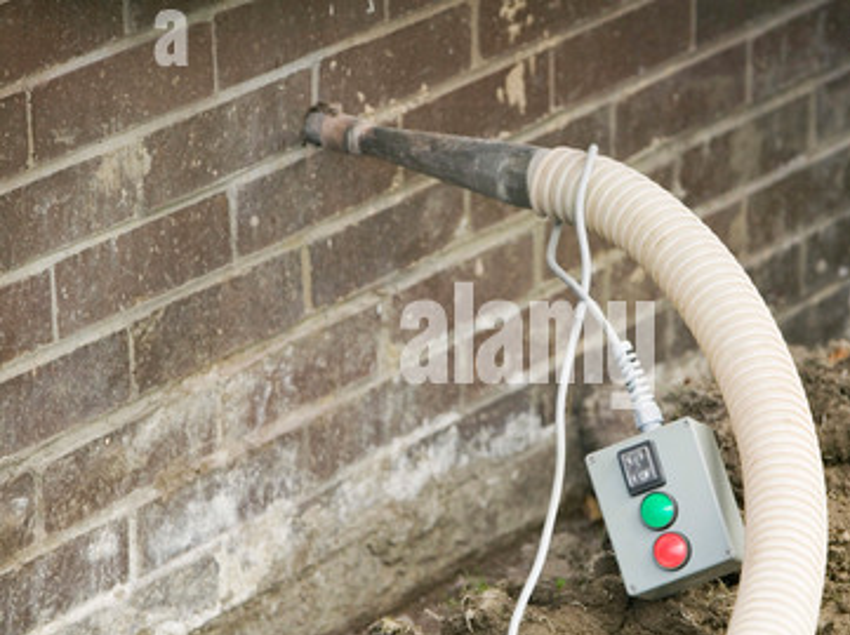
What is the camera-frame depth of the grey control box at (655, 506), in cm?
287.3
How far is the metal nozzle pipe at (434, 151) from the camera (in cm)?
324.4
